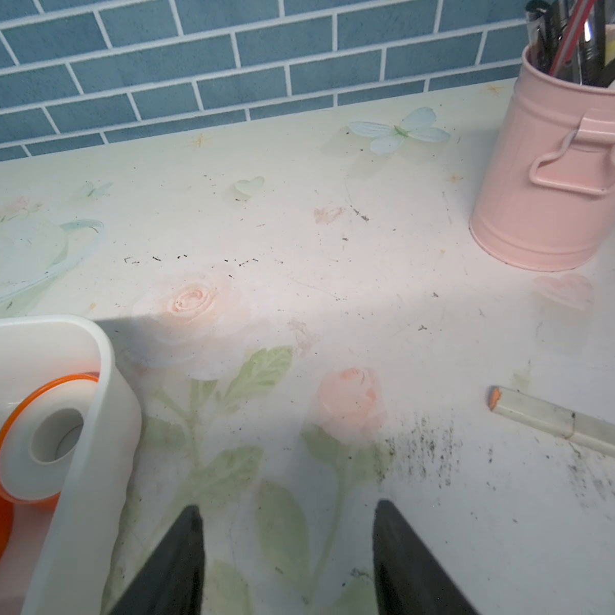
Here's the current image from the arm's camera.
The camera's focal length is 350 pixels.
Q: left or right to line up w/ the pink cup at 583,142?
A: right
Q: How far does the hand need to go straight ahead to be even with the pink cup at 583,142? Answer in centimeters.
A: 15.5cm
Q: Give the up/down error between the gripper's forward axis and the pink cup at 583,142, measured in the wrist camera view. Answer in centimeters.
A: up 8.4cm
